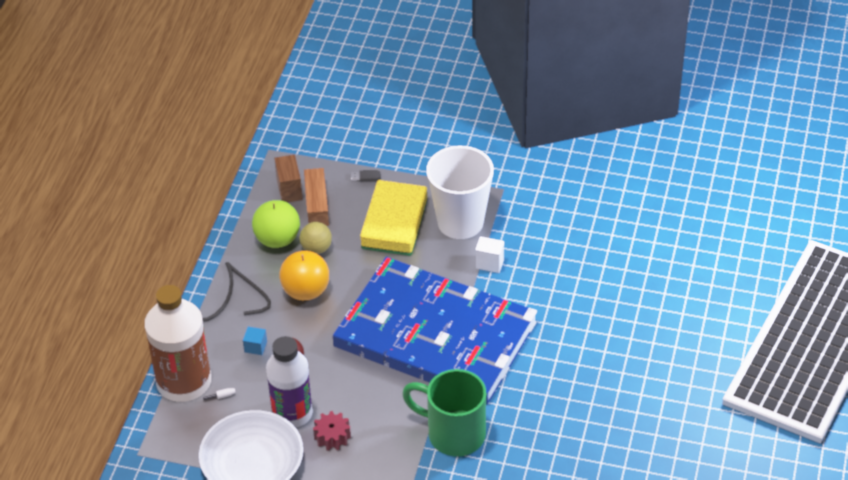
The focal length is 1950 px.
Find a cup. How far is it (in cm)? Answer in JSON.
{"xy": [460, 189], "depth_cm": 264.2}
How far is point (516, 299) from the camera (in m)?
2.551
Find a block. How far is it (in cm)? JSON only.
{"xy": [288, 178], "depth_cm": 264.7}
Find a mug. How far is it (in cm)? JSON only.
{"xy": [453, 411], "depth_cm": 242.3}
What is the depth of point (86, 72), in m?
4.033
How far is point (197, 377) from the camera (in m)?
2.425
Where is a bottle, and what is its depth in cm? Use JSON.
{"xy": [177, 346], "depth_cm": 236.7}
